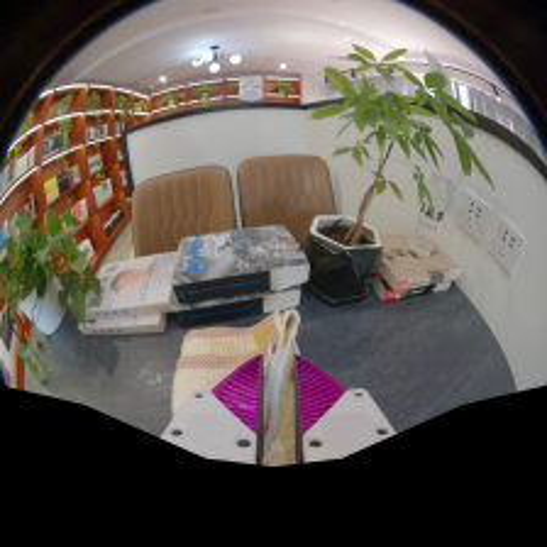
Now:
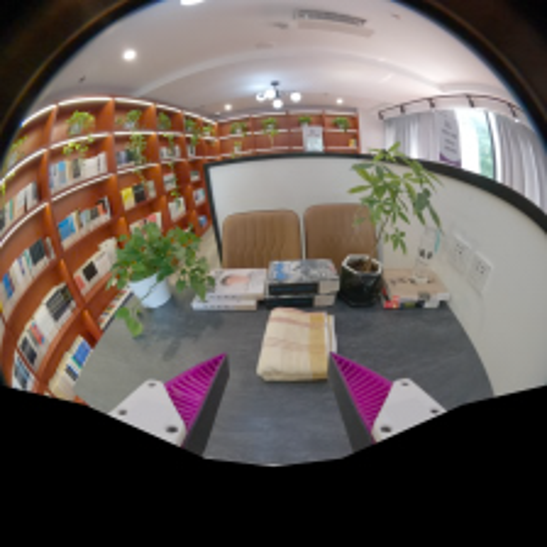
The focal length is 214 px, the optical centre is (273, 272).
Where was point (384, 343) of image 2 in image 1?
[400, 368]
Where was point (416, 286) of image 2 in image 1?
[421, 263]
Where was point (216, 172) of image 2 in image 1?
[134, 137]
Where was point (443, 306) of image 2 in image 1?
[453, 288]
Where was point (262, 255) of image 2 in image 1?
[184, 230]
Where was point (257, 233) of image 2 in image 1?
[175, 200]
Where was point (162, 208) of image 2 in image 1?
[87, 195]
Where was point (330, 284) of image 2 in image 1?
[291, 272]
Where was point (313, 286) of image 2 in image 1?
[259, 280]
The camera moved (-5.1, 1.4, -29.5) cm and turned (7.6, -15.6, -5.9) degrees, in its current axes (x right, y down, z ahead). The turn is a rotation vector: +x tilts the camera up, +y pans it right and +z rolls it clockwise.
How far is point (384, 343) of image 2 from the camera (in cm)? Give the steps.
Match in image 1: (400, 368)
Lens distortion: too large to triangulate
Depth ≈ 46.9 cm
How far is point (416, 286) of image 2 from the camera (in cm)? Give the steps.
Match in image 1: (421, 263)
Lens distortion: too large to triangulate
Depth ≈ 56.8 cm
